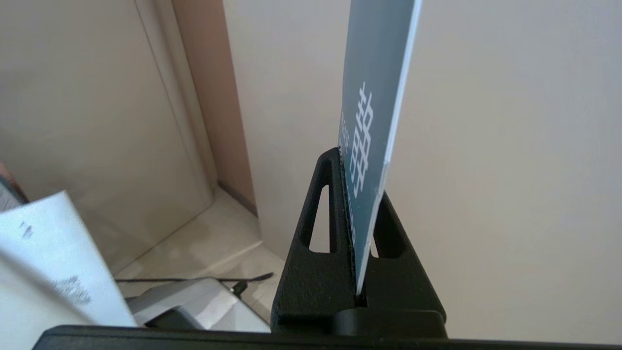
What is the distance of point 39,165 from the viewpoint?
670 mm

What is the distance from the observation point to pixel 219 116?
37.68 inches

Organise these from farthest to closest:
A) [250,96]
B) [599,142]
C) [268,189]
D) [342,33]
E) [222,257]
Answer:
[222,257] > [268,189] > [250,96] > [342,33] > [599,142]

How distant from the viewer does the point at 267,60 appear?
0.54m

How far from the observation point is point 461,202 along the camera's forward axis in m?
0.46

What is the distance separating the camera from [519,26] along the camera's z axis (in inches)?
11.60

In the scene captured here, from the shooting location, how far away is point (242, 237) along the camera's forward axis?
1.05 m

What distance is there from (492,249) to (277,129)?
0.44m

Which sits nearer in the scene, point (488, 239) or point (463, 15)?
point (463, 15)

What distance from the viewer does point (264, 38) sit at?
51.5 cm

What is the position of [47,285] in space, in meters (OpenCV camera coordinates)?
(-0.180, 0.074, 0.209)

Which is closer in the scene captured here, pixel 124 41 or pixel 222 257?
pixel 124 41

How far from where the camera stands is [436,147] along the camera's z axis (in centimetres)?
43.2

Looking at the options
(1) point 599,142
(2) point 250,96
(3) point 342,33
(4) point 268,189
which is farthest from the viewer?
(4) point 268,189

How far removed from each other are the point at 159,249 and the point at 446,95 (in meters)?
1.03

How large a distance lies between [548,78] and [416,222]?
30.7 centimetres

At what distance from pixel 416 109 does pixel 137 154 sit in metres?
0.75

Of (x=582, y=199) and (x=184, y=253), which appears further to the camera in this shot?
(x=184, y=253)

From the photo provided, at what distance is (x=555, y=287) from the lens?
44.6 cm

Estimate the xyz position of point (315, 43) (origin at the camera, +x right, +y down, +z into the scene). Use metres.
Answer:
(0.004, -0.195, 0.457)

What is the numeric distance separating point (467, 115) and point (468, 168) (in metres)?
0.08

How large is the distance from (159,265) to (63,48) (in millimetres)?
684

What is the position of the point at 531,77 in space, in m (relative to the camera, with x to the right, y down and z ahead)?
(0.222, -0.100, 0.313)
